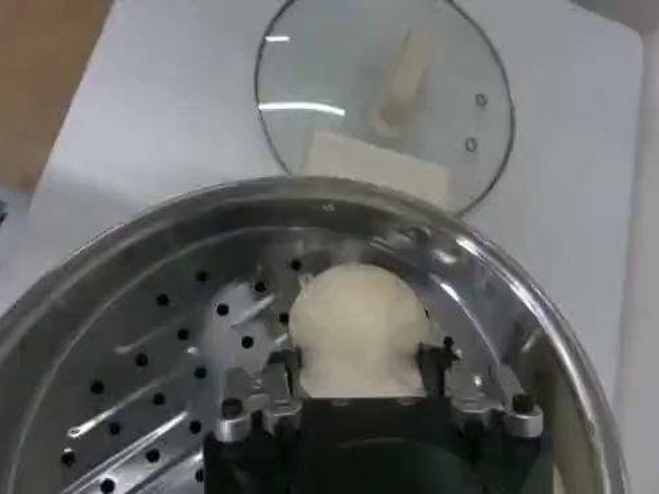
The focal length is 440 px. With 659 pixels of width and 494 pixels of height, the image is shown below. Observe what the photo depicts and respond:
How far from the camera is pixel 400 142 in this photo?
18.11 inches

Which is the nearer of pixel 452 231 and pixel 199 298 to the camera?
pixel 452 231

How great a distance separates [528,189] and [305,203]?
0.36 metres

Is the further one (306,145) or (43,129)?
(43,129)

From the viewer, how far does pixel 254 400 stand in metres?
0.14

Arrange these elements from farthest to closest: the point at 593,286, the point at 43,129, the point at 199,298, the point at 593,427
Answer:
the point at 43,129 > the point at 593,286 > the point at 199,298 > the point at 593,427

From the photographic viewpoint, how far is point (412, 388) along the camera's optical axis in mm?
192

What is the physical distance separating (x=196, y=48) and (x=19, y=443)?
37.5 cm

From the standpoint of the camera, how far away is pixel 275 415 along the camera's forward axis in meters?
0.12

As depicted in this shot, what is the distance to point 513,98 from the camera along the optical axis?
1.637ft

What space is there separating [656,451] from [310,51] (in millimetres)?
522

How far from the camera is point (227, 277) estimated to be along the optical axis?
0.828 feet

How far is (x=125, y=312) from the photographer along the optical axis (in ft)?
0.78

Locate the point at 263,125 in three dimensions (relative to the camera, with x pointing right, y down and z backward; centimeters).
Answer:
(-6.5, -12.1, -43.9)

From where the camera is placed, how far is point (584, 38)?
1.767 feet

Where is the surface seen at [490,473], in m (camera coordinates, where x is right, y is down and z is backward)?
(0.043, 0.060, -0.114)

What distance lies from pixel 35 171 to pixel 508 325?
110.3 centimetres
